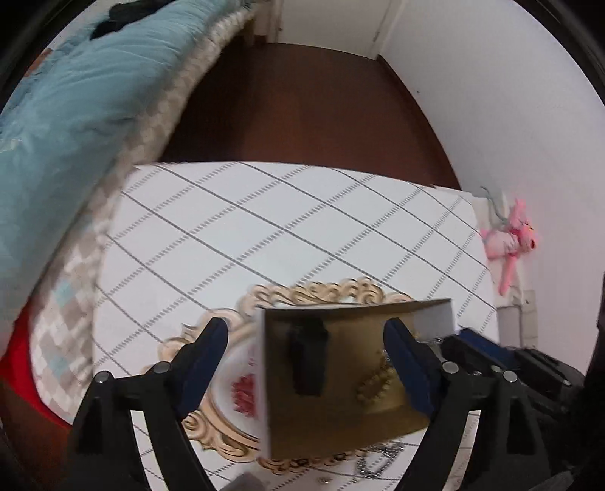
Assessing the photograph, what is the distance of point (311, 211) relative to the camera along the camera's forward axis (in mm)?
269

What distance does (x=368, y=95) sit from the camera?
1.146 metres

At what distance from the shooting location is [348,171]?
0.301m

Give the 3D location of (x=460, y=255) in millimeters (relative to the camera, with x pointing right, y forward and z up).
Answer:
(236, 294, 1)

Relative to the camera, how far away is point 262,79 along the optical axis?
102.8 centimetres

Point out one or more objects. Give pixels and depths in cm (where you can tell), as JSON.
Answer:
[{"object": "black block", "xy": [308, 355], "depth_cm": 16.8}, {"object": "counter", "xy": [265, 227], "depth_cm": 25.3}, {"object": "beaded pearl bracelet", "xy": [373, 385]}, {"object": "small cardboard box", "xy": [340, 374], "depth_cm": 21.5}]

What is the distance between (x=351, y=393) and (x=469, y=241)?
293mm

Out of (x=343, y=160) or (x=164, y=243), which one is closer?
(x=164, y=243)

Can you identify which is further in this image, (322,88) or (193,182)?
(322,88)

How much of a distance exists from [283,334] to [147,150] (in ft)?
1.132

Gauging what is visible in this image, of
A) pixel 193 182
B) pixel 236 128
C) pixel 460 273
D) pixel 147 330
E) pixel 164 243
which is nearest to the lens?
pixel 147 330

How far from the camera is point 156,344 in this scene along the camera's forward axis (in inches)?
7.50

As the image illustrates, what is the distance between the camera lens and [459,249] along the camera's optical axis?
0.298 m

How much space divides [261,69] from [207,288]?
1477 millimetres

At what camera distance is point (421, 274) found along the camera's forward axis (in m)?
0.270

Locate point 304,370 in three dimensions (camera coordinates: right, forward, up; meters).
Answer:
(0.000, 0.162, -0.086)

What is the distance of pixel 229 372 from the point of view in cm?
19.8

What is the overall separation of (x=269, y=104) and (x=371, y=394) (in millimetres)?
1190
